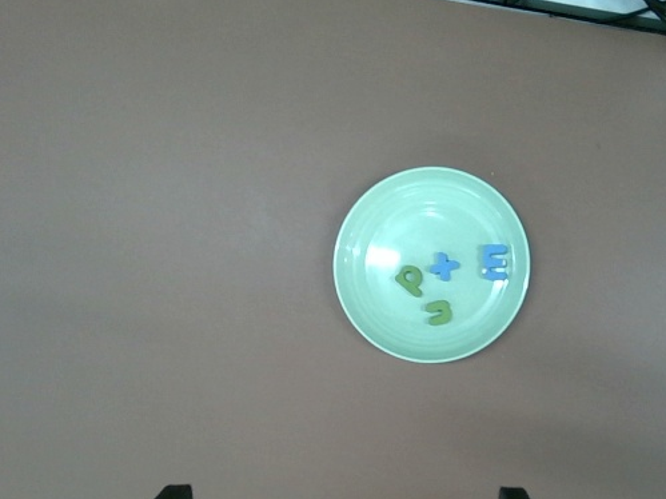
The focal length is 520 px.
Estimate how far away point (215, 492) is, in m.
0.595
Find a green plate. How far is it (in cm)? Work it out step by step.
Pixel: (425, 308)
Opposite edges: (334, 264), (529, 264)
Size in the image = 529 - 334 = 195 px
Physical size ≈ 19.9 cm
Depth = focal length × physical size / size in the image = 520 × 19.9 / 195 = 53.1 cm
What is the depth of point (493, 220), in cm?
53.4
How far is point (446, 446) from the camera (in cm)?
56.4
